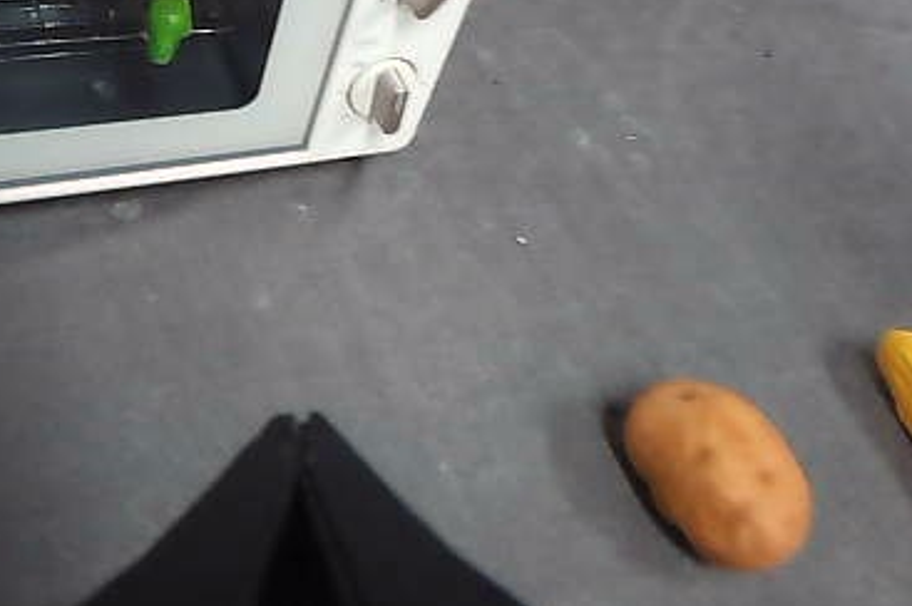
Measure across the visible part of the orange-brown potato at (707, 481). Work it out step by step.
Actual span ≈ 6.2 cm
Opposite edges: (661, 512), (779, 434)
Span in the image = √((779 - 661)² + (512 - 434)²) = 141 px
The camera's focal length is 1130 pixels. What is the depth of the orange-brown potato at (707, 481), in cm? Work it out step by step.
Depth = focal length × actual span / span in the image = 1130 × 6.2 / 141 = 49.7 cm
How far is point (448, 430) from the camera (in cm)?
53.4
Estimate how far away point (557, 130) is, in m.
0.698
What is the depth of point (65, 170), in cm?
54.0
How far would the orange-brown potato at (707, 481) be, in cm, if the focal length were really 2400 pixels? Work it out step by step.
Depth = focal length × actual span / span in the image = 2400 × 6.2 / 141 = 105.5 cm
